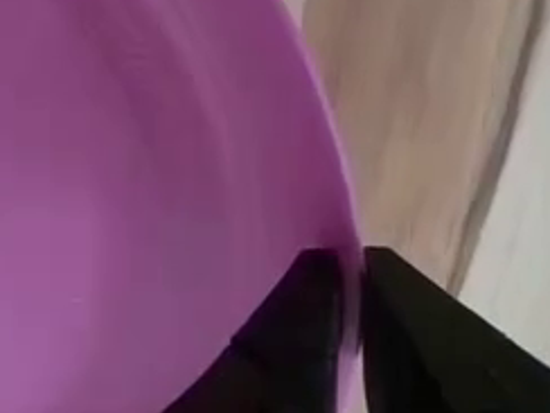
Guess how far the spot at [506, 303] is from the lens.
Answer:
15.8 cm
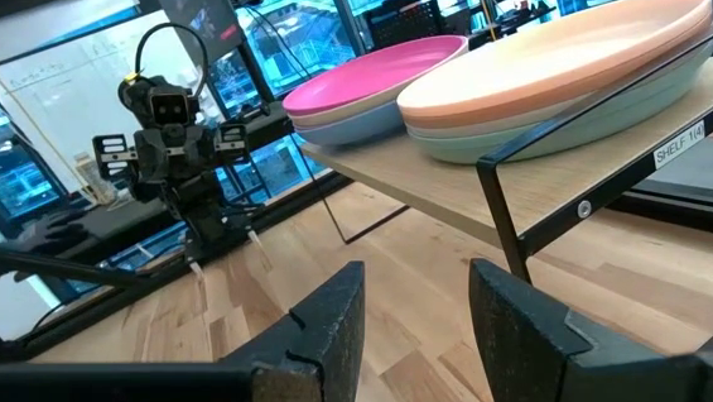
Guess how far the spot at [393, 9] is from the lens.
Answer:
225.3 cm
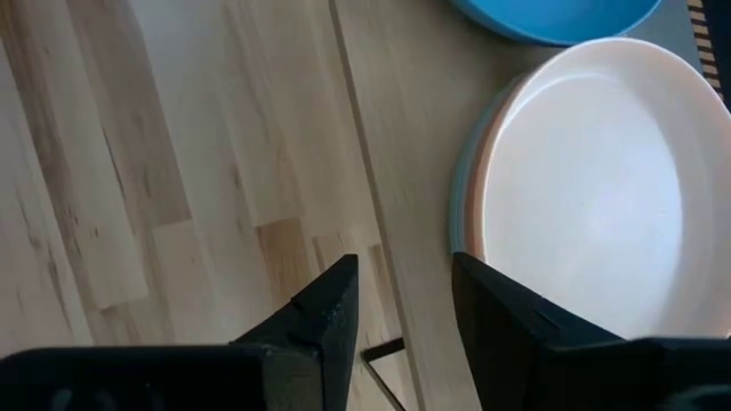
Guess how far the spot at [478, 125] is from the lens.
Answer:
19.5 cm
